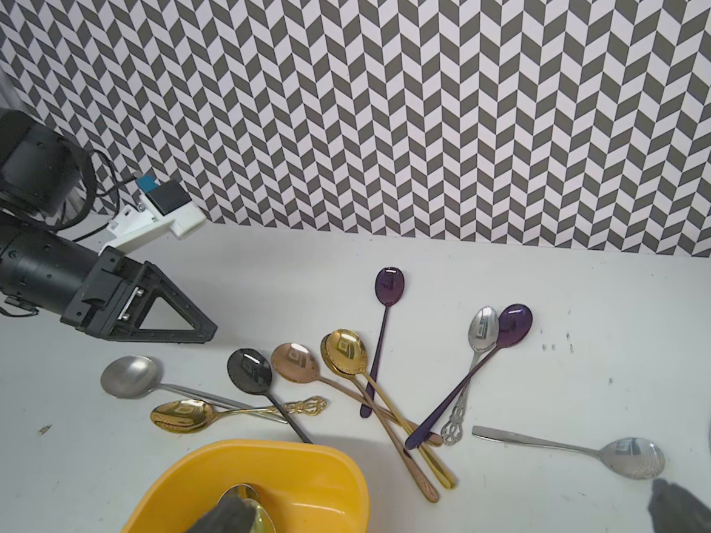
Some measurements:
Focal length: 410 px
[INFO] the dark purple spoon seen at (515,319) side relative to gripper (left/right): right
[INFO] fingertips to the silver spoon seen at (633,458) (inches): 13.7
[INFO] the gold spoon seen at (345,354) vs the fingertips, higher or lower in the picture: higher
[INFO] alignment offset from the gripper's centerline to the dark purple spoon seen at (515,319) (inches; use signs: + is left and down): [-4.3, +6.9]
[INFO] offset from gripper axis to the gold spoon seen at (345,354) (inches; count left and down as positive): [+3.4, +7.5]
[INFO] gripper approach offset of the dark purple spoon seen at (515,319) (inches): 13.8
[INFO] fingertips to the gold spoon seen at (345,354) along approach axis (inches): 11.9
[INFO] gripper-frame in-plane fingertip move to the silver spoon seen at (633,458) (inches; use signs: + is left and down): [-7.3, +8.5]
